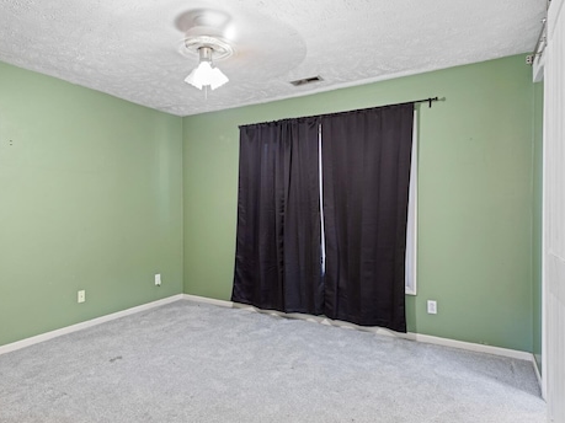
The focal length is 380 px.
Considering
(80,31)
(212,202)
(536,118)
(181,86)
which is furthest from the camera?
(212,202)

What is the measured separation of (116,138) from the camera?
3.93 m

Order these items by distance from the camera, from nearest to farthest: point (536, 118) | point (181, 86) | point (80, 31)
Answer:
point (80, 31)
point (536, 118)
point (181, 86)

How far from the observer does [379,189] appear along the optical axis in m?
3.69

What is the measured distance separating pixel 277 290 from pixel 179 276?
4.66 ft

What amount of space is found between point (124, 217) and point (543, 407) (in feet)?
12.6

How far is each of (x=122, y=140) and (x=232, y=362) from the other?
2.62m

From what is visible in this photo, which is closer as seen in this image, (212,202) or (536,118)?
(536,118)

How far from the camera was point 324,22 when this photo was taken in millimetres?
2509

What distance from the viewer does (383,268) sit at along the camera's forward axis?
3.67 m

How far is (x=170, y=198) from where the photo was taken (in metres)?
4.68

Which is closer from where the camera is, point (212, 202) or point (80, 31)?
point (80, 31)

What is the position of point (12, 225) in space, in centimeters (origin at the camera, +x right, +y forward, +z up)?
(-229, 297, -12)

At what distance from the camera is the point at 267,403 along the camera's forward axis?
7.62 feet

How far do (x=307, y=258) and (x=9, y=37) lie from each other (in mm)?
3192

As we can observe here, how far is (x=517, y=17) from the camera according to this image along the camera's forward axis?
2595mm

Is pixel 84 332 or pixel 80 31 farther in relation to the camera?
pixel 84 332

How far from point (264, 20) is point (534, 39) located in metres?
1.99

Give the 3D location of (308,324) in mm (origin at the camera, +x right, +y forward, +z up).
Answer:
(248, 3958, -1160)

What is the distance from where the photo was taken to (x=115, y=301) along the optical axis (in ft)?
12.8

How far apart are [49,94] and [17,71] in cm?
30

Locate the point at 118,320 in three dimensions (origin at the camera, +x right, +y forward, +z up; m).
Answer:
(-1.74, 3.83, -1.15)

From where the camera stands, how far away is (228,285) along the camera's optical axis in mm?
4569
